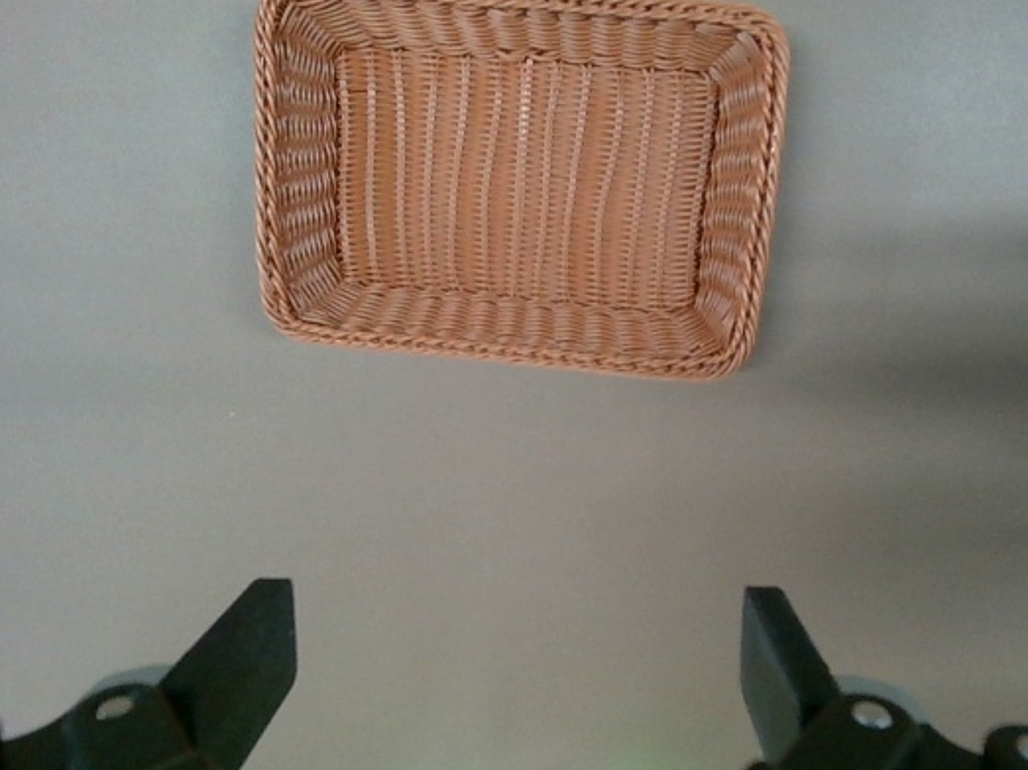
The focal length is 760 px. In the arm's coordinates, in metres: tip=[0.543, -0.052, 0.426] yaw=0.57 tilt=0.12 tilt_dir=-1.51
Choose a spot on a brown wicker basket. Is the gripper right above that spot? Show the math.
Brown wicker basket: pixel (521, 169)
Going straight down, the gripper lands at: (585, 321)
Error right in the picture ≈ -0.046 m
Error up in the picture ≈ 0.110 m
Picture right, in the arm's axes = (cos(yaw), sin(yaw)) = (cos(0.57), sin(0.57)) = (0.842, 0.540)
Picture up, in the arm's axes = (-sin(yaw), cos(yaw)) = (-0.540, 0.842)
Move = error right · picture right + error up · picture up = -0.046 · (0.842, 0.540) + 0.110 · (-0.540, 0.842) = (-0.098, 0.068) m
Target = tip + move = (0.543, -0.052) + (-0.098, 0.068) = (0.445, 0.016) m
Distance to move = √((-0.098)² + 0.068²) = 0.119 m
Lined up (within 0.02 m)? 0.119 ≥ 0.02, so no
